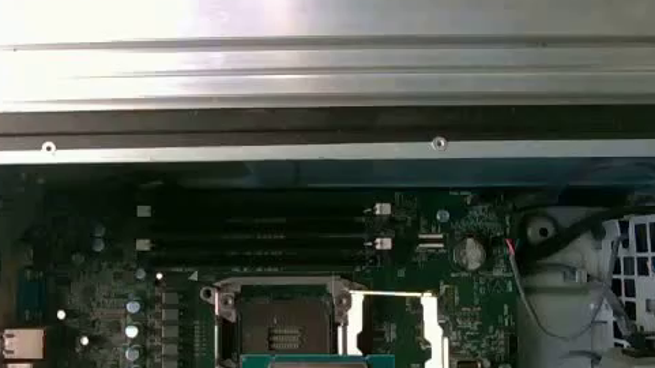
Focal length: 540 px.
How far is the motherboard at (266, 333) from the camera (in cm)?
32.5
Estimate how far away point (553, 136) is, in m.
0.186
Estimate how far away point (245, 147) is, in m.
0.188
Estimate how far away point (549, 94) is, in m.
0.365
